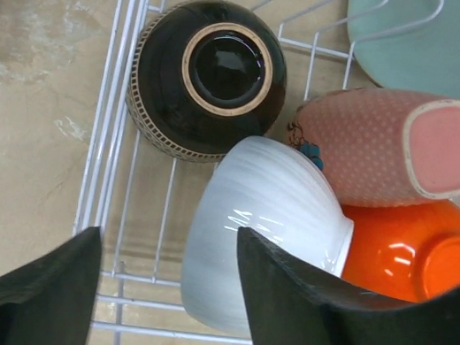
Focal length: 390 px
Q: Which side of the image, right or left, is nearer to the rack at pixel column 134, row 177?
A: left
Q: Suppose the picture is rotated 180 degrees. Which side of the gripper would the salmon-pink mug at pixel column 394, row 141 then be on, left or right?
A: left
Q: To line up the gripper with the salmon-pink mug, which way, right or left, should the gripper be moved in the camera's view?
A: right
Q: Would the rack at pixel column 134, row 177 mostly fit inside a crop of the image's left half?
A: yes
